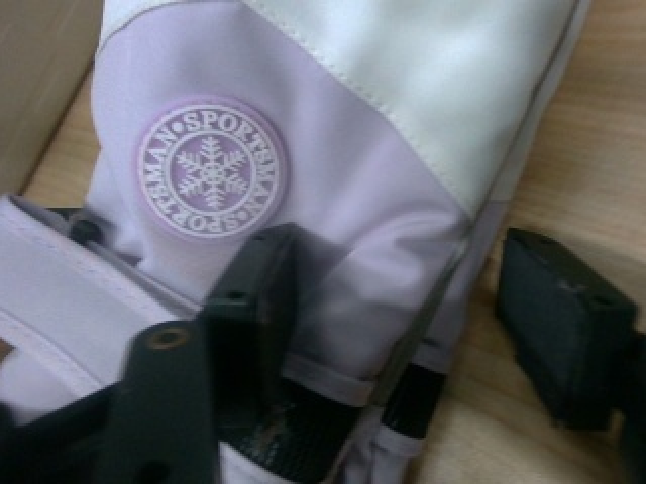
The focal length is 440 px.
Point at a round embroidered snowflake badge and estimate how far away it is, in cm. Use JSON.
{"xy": [210, 166], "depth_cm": 9.1}
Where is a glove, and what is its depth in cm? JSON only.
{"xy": [336, 115], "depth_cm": 8.7}
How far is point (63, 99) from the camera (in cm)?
23.1
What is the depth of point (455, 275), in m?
0.093
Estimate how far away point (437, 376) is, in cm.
9.5
